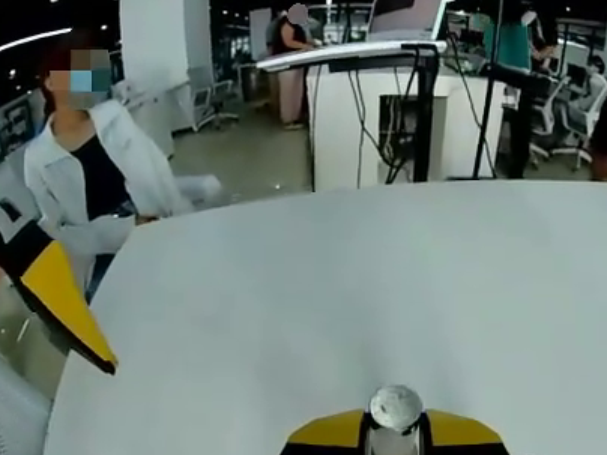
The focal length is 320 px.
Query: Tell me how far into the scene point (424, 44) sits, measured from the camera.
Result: Looks like 355 millimetres.
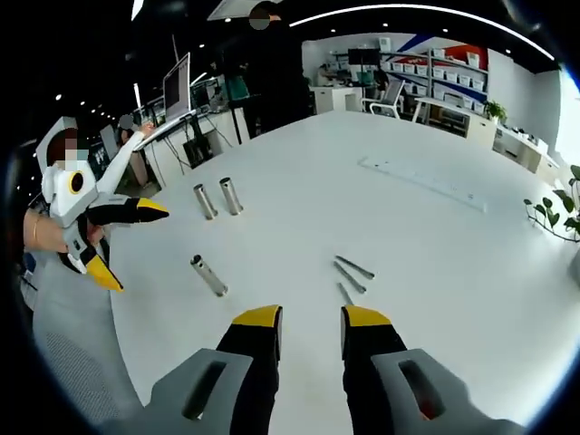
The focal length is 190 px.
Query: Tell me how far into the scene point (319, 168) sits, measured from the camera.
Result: Looks like 408 millimetres.
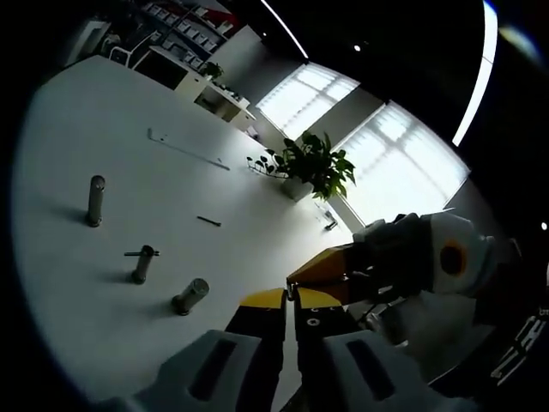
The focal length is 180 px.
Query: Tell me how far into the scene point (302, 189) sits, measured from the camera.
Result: Looks like 874 millimetres.
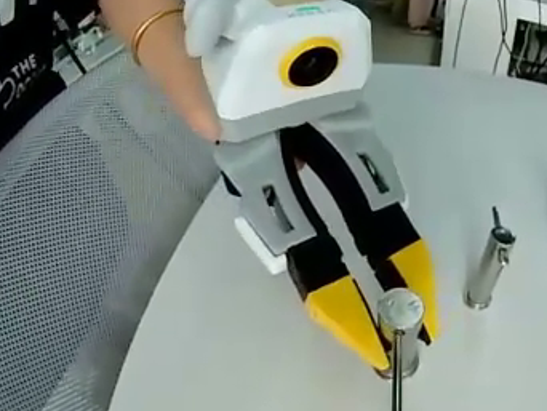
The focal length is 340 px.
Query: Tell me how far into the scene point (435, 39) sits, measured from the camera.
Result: Looks like 2838 millimetres.
